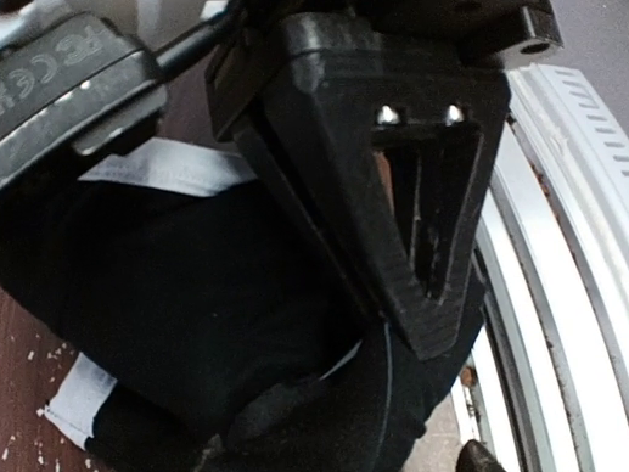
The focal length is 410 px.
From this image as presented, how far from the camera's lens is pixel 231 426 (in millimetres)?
104

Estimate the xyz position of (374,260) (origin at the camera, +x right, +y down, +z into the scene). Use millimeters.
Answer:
(13, 5, 89)

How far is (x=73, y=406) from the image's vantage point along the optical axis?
11.4 cm

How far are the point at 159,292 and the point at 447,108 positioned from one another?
9.4 centimetres

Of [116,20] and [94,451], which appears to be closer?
[116,20]

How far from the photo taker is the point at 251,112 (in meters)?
0.10

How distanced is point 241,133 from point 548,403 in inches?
5.59

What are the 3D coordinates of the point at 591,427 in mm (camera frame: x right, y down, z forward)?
(106, 73, 120)

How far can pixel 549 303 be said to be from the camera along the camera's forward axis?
148mm

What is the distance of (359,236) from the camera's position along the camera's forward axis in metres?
0.09

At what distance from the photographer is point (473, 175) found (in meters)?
0.10

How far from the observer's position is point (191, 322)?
116 mm

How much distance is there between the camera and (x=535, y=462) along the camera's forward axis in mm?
120

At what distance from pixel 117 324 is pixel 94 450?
49 mm

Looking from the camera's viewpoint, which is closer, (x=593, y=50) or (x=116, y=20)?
(x=116, y=20)

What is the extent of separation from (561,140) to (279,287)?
0.18 metres

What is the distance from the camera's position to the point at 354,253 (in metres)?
0.09

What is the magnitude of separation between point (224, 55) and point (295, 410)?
10.2 cm

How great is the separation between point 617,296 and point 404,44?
15.0 cm

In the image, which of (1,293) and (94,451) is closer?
(94,451)

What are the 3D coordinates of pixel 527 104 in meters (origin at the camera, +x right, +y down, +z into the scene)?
(0.124, -0.079, 0.209)

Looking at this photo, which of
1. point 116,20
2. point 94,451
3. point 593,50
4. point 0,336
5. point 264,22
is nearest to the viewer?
point 116,20

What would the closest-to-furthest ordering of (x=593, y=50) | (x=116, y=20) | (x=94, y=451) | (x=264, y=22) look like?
1. (x=116, y=20)
2. (x=264, y=22)
3. (x=94, y=451)
4. (x=593, y=50)
